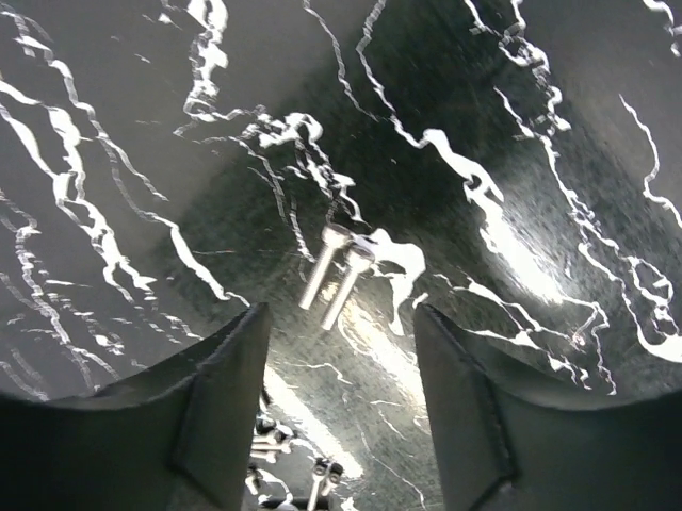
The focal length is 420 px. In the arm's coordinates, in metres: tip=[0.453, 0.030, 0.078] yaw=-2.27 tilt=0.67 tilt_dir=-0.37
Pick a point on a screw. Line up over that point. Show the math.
Screw: at (337, 236)
Spot straight below the gripper: (373, 269)
Offset right in the image ≈ -0.016 m
Offset up in the image ≈ 0.017 m
Image right, in the arm's axes = (cos(yaw), sin(yaw)) = (cos(-2.27), sin(-2.27)) = (-0.644, -0.765)
Image up, in the arm's axes = (-sin(yaw), cos(yaw)) = (0.765, -0.644)
Move = offset right · image right + offset up · image up = -0.016 · (-0.644, -0.765) + 0.017 · (0.765, -0.644) = (0.023, 0.001) m
Goal = tip + move = (0.453, 0.030) + (0.023, 0.001) = (0.476, 0.031) m
Length of the move = √(0.023² + 0.001²) = 0.023 m
Already lined up (within 0.02 m)? 0.023 ≥ 0.02, so no
